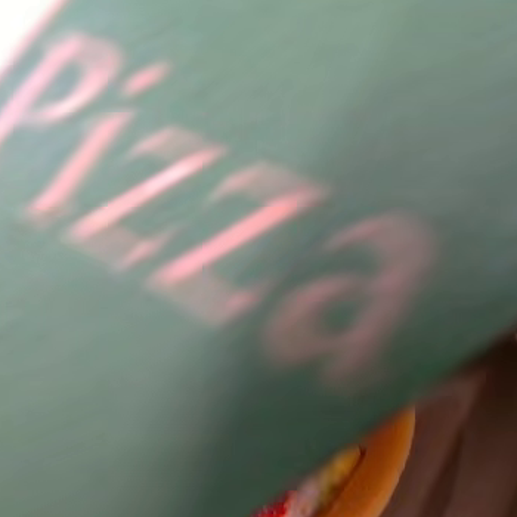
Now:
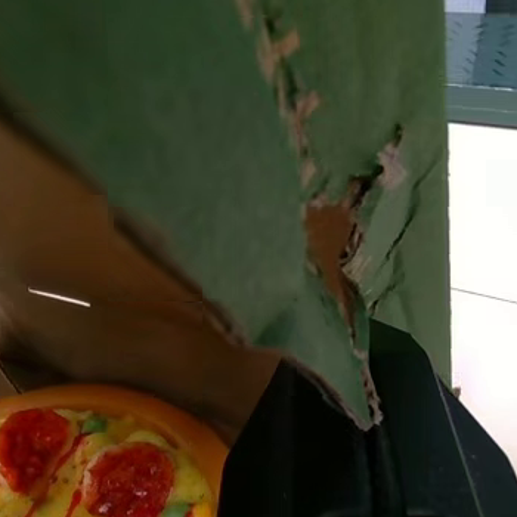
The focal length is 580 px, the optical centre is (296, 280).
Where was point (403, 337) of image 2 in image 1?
on the gripper
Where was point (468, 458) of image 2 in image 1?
on the gripper
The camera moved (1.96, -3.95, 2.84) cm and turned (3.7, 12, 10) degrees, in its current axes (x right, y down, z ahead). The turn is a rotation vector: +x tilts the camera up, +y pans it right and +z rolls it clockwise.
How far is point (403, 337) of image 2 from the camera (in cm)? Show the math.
In image 1: it moves with the camera, so can't triangulate
Depth by eye ≈ 7.9 cm
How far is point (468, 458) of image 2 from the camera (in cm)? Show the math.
In image 1: it moves with the camera, so can't triangulate
Depth by eye ≈ 6.4 cm
